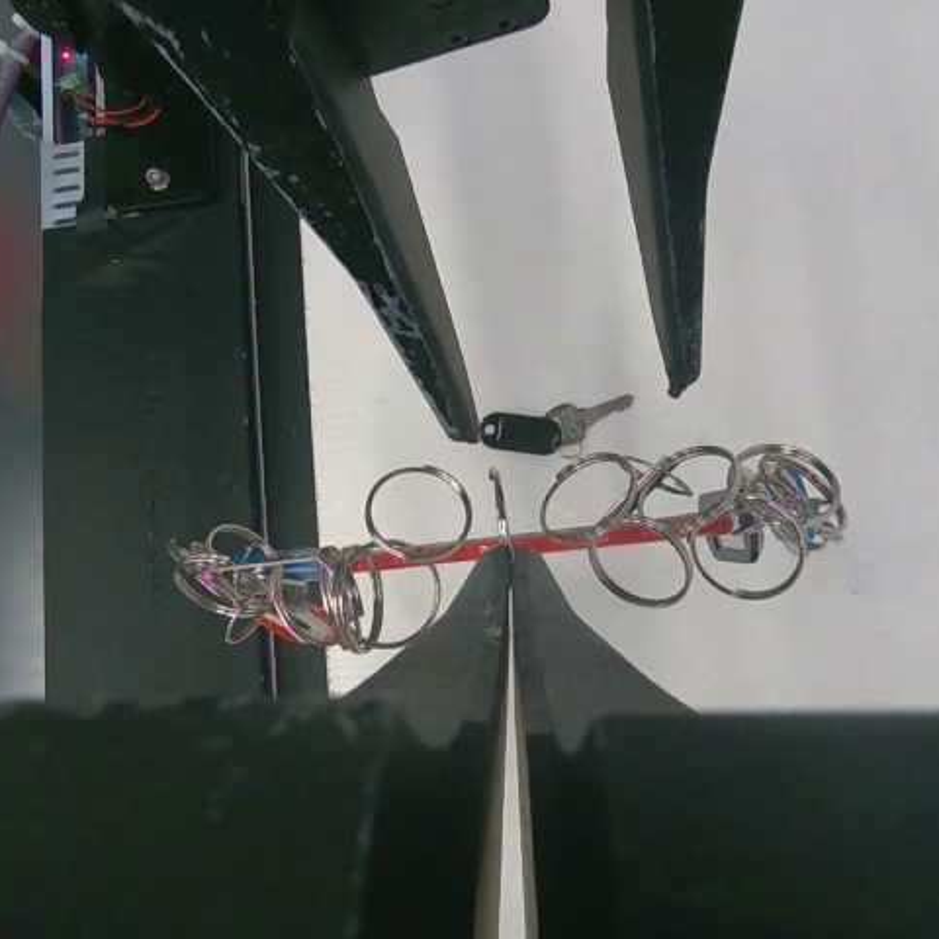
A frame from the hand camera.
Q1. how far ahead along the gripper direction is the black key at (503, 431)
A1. 22 cm

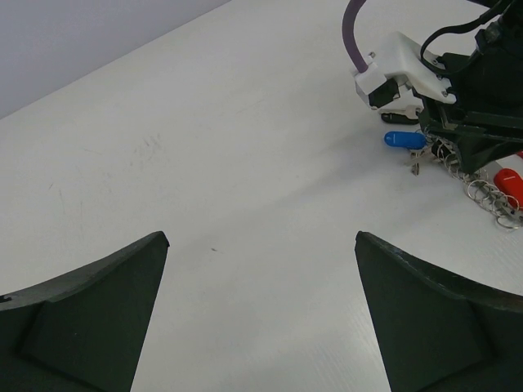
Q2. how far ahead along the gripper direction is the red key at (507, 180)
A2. 15 cm

